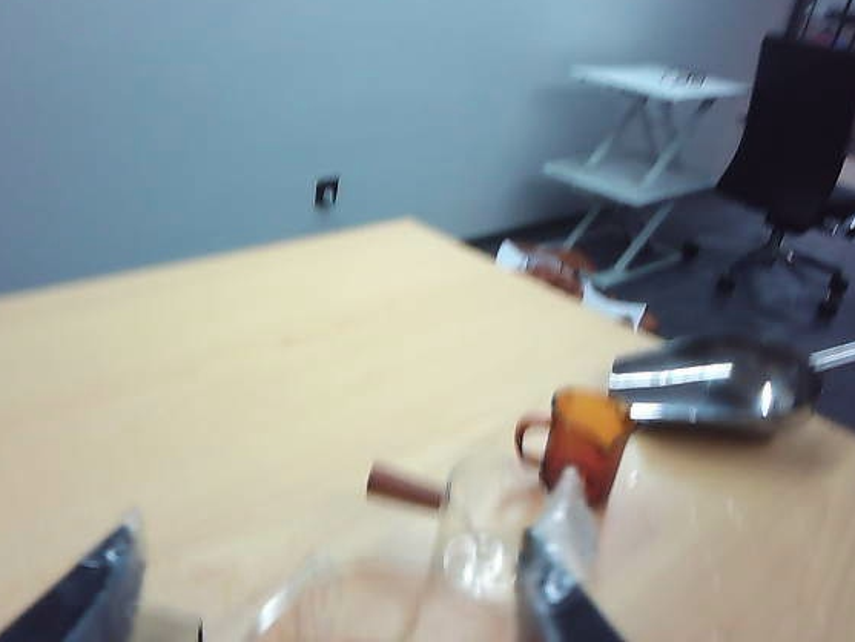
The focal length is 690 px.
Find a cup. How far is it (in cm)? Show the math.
Position in the image: (588, 426)
Edge pixels: (551, 487), (592, 389)
Size in the image = √((592 - 551)² + (487 - 389)²) = 106 px
Actual size ≈ 7.5 cm
Distance from the camera = focal length · actual size / size in the image = 690 · 7.5 / 106 = 48.8 cm
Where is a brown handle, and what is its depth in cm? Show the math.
Position in the image: (387, 481)
Edge pixels: (369, 478), (443, 494)
Size in the image = √((443 - 369)² + (494 - 478)²) = 76 px
Actual size ≈ 4.4 cm
Distance from the camera = focal length · actual size / size in the image = 690 · 4.4 / 76 = 39.9 cm
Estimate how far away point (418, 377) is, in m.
0.606
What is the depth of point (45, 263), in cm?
175.2
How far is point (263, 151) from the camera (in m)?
2.052
